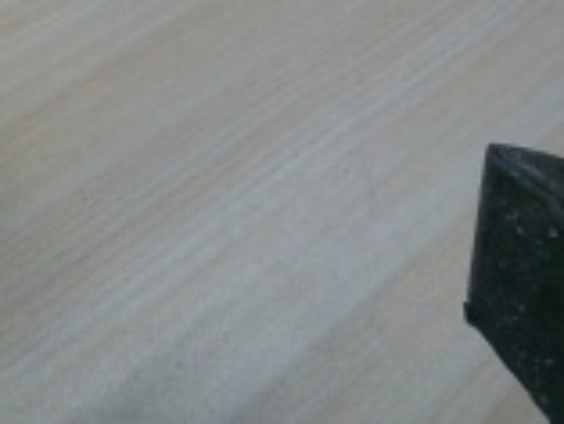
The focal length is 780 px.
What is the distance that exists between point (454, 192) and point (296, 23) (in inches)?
2.34

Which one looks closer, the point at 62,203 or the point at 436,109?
the point at 62,203

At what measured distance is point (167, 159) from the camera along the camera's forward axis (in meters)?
0.17

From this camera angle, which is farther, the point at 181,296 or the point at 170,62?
the point at 170,62

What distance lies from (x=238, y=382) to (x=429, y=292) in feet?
0.14

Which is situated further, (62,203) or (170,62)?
(170,62)

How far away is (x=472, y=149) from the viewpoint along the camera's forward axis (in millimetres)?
182

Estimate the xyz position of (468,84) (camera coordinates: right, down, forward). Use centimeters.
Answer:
(4.4, -3.1, 19.3)

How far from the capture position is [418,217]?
170mm

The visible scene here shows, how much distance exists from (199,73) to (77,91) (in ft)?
0.10

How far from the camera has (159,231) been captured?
160mm

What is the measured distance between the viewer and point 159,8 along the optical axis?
0.644 feet

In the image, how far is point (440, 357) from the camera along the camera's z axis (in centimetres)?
15.3

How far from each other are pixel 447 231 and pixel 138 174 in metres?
0.07

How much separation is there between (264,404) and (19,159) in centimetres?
7.4

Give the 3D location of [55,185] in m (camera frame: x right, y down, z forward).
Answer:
(-0.049, -0.006, 0.163)

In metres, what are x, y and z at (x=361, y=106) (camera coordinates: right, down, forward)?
(0.018, -0.025, 0.185)

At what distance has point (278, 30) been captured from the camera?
0.644 feet

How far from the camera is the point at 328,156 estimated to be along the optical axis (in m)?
0.18

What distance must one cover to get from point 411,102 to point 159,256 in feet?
0.23

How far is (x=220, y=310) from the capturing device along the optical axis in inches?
5.99
